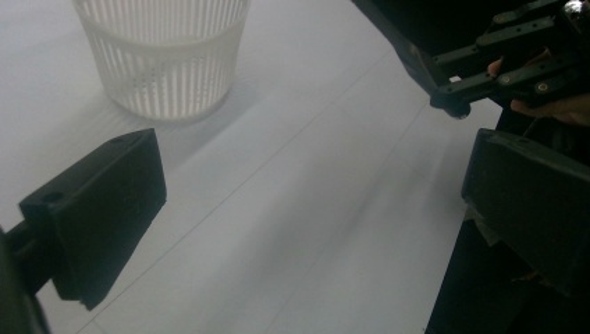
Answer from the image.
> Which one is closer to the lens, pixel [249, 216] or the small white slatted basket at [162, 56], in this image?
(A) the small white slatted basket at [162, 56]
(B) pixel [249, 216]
(A) the small white slatted basket at [162, 56]
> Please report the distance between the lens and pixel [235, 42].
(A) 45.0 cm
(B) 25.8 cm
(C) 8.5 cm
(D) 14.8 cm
(B) 25.8 cm
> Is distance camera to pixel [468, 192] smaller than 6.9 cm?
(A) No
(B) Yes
(A) No
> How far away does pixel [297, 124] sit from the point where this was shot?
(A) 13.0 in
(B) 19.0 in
(A) 13.0 in
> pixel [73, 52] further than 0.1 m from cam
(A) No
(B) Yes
(B) Yes
